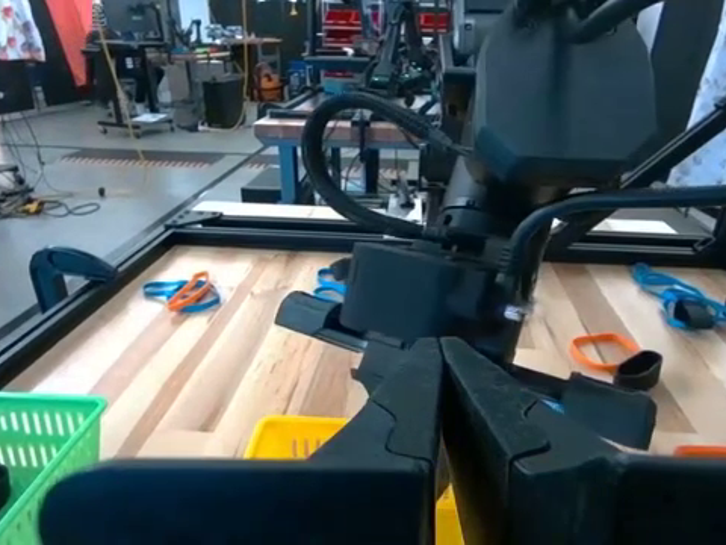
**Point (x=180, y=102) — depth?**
17.1 feet.

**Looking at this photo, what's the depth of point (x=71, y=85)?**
16.4 feet.

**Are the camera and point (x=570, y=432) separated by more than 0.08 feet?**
Yes.

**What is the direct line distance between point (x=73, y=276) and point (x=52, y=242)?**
9.6 feet.

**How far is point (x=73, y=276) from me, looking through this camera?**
1.8 feet.

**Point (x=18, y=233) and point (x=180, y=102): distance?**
8.4 feet.

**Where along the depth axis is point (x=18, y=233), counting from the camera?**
10.4 feet.

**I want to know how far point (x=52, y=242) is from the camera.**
10.0 feet.

